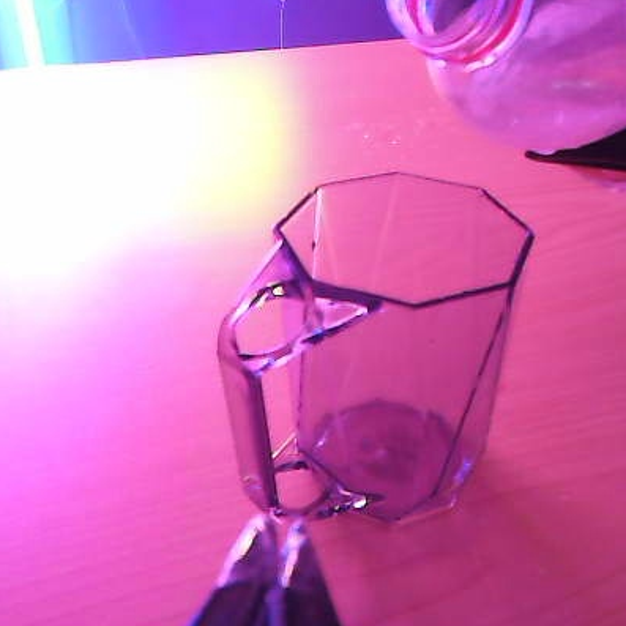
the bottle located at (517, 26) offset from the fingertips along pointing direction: 0.132 metres.
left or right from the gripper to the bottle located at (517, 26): Right.
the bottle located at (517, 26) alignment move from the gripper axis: Right 0.052 metres; up 0.042 metres.
